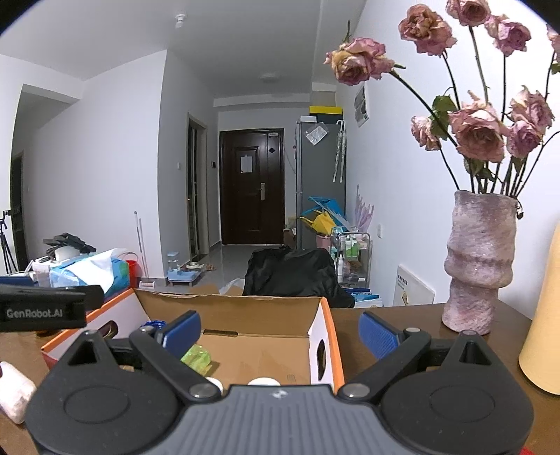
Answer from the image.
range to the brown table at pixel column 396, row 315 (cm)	46.3
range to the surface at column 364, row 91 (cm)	175.5
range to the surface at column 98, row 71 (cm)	205.8
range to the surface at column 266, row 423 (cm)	4.6
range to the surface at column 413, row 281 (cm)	114.8
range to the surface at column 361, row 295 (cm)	173.5
